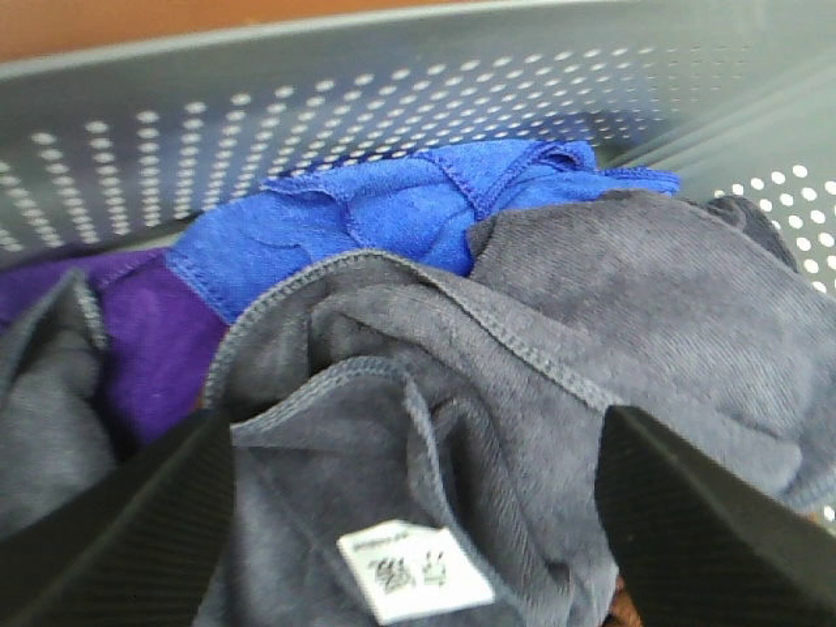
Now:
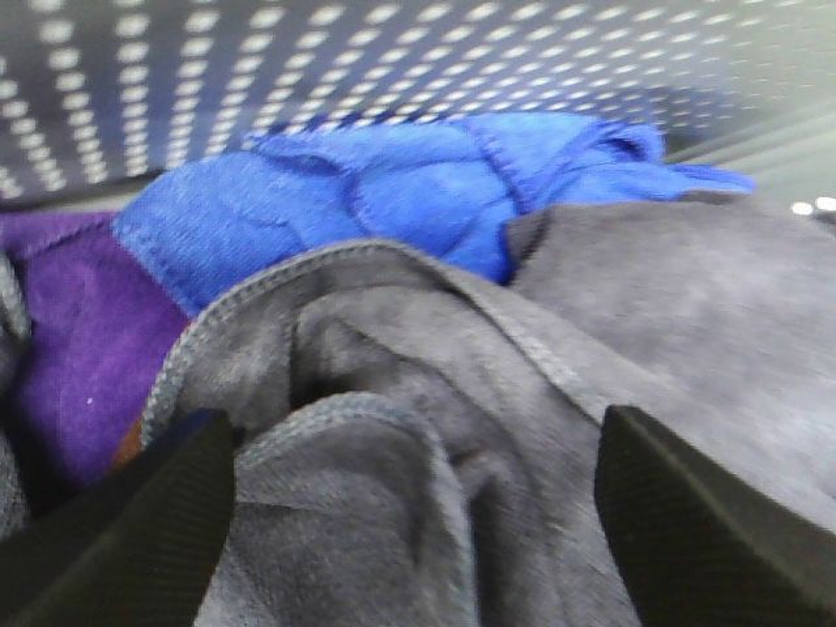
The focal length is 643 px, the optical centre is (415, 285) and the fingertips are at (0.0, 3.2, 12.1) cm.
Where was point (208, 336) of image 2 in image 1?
[245, 334]
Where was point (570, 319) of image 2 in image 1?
[514, 296]
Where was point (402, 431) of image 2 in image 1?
[390, 379]
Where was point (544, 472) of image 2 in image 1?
[500, 408]
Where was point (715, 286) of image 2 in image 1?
[619, 262]
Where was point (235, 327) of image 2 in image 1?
[265, 326]
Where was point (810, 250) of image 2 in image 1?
[694, 228]
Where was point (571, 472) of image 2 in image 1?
[519, 405]
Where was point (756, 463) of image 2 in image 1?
[656, 388]
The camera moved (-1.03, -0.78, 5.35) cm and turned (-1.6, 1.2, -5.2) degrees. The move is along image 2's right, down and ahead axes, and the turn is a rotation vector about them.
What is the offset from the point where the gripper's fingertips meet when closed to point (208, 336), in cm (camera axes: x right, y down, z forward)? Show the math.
Match in image 1: (245, 334)
Lens distortion: small
With the camera's turn undone = (245, 334) rotated by (1.6, -1.2, 5.2) degrees = (228, 300)
Parallax in y = 300 - 336 = -36 px
Pixels from centre = 300 - 285 = 15 px
Depth = (focal length * move down - pixels from centre * move ahead) / parallax = (643 * (-0.78) - 15 * 5.35) / (-36) = (-501.54 - 80.25) / (-36) = -581.79 / (-36) = 16.2 cm
Right of the camera = (x - centre x) * depth / focal length = (208 - 415) * 16.2 / 643 = -5.2 cm
Down from the camera = (y - centre y) * depth / focal length = (336 - 285) * 16.2 / 643 = 1.3 cm
From the fingertips = (right, down, depth) - fingertips = (-5.2, 1.3, 16.2) - (0.0, 3.2, 12.1) = (-5.2, -1.9, 4.1) cm
Would closing now pinch that exact spot? no
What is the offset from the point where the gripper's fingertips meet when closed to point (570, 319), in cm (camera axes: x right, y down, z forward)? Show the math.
Match in image 1: (514, 296)
Lens distortion: small
With the camera's turn undone = (514, 296) rotated by (1.6, -1.2, 5.2) degrees = (500, 286)
Parallax in x = 500 - 570 = -70 px
Pixels from centre = 500 - 415 = 85 px
Depth = (focal length * move right - pixels from centre * move ahead) / parallax = (643 * (-1.03) - 85 * 5.35) / (-70) = (-662.29 - 454.75) / (-70) = -1117.04 / (-70) = 16.0 cm
Right of the camera = (x - centre x) * depth / focal length = (570 - 415) * 16.0 / 643 = 3.9 cm
Down from the camera = (y - centre y) * depth / focal length = (319 - 285) * 16.0 / 643 = 0.8 cm
From the fingertips = (right, down, depth) - fingertips = (3.9, 0.8, 16.0) - (0.0, 3.2, 12.1) = (3.9, -2.4, 3.9) cm
Would closing now pinch that exact spot? no
